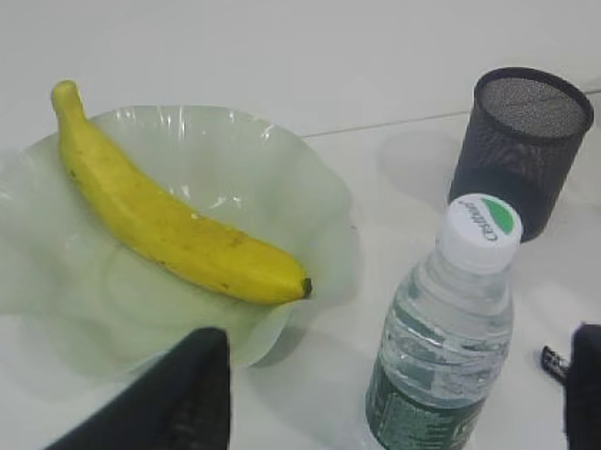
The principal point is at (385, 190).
**How is the banana positioned relative to the gripper's fingertips? Answer with x, y, z in centimeters, where the camera axes are x right, y down, z forward.**
(-11.6, 0.3, 30.7)

**Provide the 3D position vector of the bottle in the camera's frame, axes x right, y down, z forward, in centimeters.**
(2.6, 6.0, 30.0)

